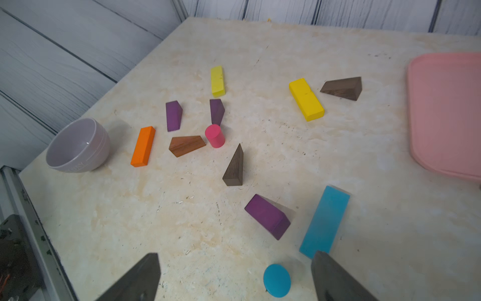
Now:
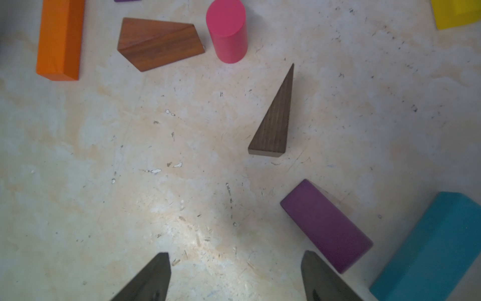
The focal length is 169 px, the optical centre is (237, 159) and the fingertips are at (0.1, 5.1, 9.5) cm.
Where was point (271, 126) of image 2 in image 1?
[231, 167]
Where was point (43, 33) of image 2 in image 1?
[137, 148]
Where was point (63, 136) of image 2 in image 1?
[135, 192]
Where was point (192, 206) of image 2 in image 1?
[198, 218]
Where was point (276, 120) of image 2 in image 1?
[233, 164]
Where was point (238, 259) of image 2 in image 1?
[223, 245]
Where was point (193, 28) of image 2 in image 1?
[199, 136]
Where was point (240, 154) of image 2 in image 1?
[223, 187]
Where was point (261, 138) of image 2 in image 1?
[227, 173]
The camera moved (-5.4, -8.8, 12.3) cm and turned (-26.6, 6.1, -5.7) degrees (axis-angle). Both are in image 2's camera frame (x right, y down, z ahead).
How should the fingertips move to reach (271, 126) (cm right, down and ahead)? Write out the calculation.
In image 1: (231, 167)
Lens distortion: small
Corrected for the turn = (231, 167) rotated by (26.6, -6.1, 5.7) degrees = (215, 82)
Disparity in x = 215 - 271 = -56 px
Pixels from centre = 215 - 237 = -22 px
Depth = (focal length × move right - pixels from centre × move ahead) / disparity = (169 × (-5.4) - (-22) × 12.3) / (-56) = (-912.6 - (-270.6)) / (-56) = -642 / (-56) = 11.5 cm
Right of the camera ≈ 2.4 cm
Down from the camera ≈ -2.1 cm
Offset = (right, down, depth) - fingertips = (2.4, -2.1, 11.5) - (0.1, 5.1, 9.5) = (2.3, -7.2, 2.0) cm
Between the fingers? no
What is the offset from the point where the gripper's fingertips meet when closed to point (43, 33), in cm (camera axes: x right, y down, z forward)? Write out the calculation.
In image 1: (137, 148)
Lens distortion: small
Corrected for the turn = (137, 148) rotated by (26.6, -6.1, 5.7) degrees = (96, 40)
Disparity in x = 96 - 43 = 53 px
Pixels from centre = 96 - 237 = -141 px
Depth = (focal length × move right - pixels from centre × move ahead) / disparity = (169 × (-5.4) - (-141) × 12.3) / 53 = (-912.6 - (-1734.3)) / 53 = 821.7 / 53 = 15.5 cm
Right of the camera ≈ -17.7 cm
Down from the camera ≈ -10.8 cm
Offset = (right, down, depth) - fingertips = (-17.7, -10.8, 15.5) - (0.1, 5.1, 9.5) = (-17.8, -15.9, 6.0) cm
Between the fingers? no
